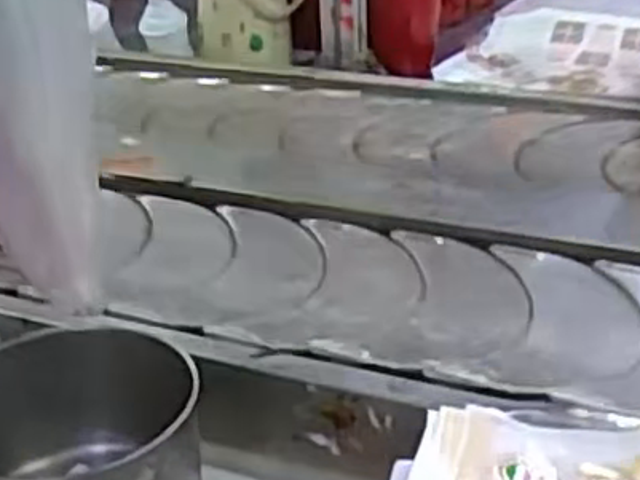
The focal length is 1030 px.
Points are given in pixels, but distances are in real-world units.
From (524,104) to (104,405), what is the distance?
60.4 centimetres

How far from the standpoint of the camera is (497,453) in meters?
0.514

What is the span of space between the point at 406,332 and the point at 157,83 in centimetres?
54.4

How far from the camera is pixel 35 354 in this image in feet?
1.904

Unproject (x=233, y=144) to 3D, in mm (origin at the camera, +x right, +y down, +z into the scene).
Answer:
(-81, -90, 972)

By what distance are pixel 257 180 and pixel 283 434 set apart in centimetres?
30.0

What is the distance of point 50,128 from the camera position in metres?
0.454

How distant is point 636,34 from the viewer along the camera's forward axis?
1244 millimetres

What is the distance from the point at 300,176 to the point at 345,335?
0.802ft

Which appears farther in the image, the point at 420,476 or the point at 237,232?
the point at 237,232

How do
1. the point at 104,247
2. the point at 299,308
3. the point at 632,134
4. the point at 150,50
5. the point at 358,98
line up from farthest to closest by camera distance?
the point at 150,50, the point at 358,98, the point at 632,134, the point at 104,247, the point at 299,308

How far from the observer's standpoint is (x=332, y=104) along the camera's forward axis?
1055 mm

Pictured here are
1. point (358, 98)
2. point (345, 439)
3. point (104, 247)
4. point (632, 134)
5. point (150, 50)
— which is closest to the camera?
point (345, 439)

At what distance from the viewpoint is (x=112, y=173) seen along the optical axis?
0.896 meters

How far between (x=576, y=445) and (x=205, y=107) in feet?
2.080

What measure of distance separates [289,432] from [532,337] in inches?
6.70

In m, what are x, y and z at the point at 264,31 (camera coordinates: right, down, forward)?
(-0.064, -0.238, 1.179)

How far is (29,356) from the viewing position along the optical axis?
0.579 meters

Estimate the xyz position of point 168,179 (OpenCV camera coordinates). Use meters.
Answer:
(-0.131, -0.052, 0.890)

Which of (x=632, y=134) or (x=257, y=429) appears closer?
(x=257, y=429)

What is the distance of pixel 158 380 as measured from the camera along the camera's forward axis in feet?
1.986

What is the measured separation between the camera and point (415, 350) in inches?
26.60
